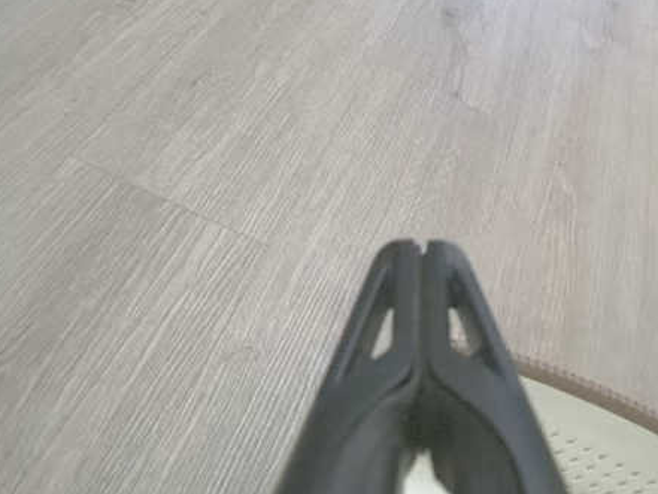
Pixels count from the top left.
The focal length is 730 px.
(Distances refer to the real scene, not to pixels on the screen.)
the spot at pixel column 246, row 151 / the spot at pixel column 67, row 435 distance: 11.7 inches
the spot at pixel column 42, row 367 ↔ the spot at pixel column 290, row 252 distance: 8.3 inches
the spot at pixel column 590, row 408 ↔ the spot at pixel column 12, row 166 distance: 19.3 inches
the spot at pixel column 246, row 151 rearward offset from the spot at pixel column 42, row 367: 6.3 inches
